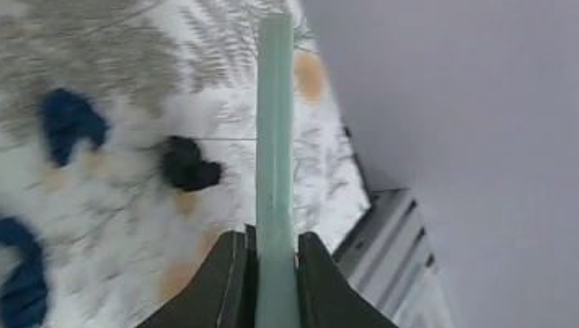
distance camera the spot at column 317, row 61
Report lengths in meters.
0.555 m
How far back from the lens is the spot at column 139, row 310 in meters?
0.362 m
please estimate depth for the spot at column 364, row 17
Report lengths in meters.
0.600 m
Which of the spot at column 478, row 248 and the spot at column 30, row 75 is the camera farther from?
the spot at column 478, row 248
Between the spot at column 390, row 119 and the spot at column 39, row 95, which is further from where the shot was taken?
the spot at column 390, row 119
